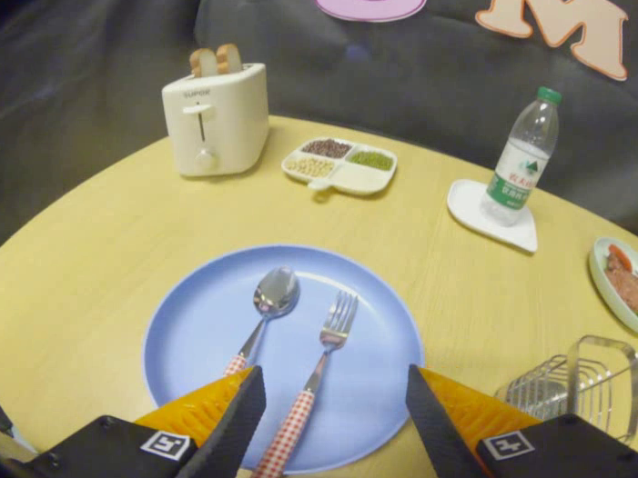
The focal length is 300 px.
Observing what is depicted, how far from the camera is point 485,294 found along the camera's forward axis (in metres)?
0.273

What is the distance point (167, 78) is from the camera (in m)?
0.639

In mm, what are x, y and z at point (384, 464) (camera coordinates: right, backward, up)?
(41, -146, -181)

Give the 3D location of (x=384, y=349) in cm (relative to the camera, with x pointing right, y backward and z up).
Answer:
(5.0, -21.6, -10.0)

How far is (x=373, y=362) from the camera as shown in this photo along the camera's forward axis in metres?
0.208

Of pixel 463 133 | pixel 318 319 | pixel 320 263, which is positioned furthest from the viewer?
pixel 463 133

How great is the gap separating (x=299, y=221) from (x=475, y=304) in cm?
22.4

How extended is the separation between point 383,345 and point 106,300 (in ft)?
0.925

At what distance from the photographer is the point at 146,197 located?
0.391m

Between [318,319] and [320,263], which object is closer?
[318,319]

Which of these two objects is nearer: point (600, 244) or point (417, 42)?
point (600, 244)

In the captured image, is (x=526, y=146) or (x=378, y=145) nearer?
(x=526, y=146)

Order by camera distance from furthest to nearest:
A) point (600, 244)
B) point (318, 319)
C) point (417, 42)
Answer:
point (417, 42), point (600, 244), point (318, 319)

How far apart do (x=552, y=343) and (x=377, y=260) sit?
22.2 centimetres

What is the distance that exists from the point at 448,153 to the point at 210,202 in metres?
0.510

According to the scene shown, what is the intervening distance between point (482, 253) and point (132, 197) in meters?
0.501

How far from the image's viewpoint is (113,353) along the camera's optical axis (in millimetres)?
206

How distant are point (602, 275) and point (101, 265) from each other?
0.636 metres

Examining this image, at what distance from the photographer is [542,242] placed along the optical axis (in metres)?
0.345

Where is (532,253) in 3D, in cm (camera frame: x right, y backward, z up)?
(28.4, -32.4, -1.9)

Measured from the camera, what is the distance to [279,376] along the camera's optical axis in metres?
0.200

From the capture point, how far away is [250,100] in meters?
0.369

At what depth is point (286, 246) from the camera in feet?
0.901
